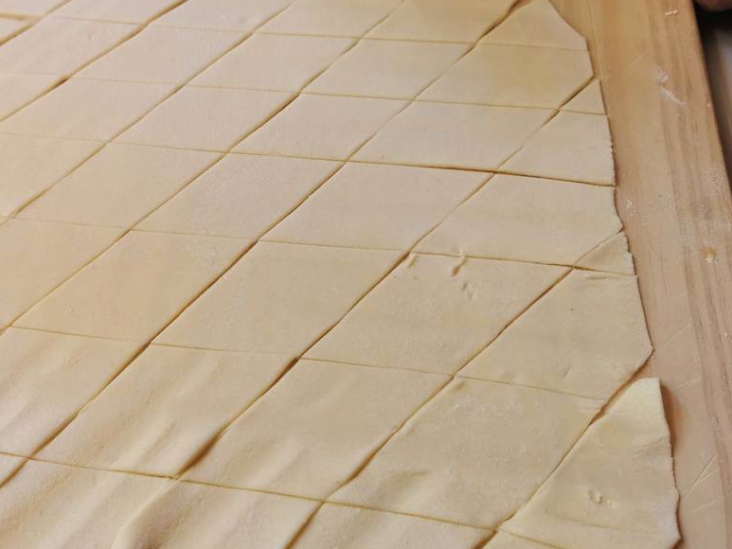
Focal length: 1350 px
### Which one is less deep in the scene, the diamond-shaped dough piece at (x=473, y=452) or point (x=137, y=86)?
diamond-shaped dough piece at (x=473, y=452)

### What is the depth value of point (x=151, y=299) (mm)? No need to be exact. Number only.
509

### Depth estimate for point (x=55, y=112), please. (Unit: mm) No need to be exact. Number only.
566

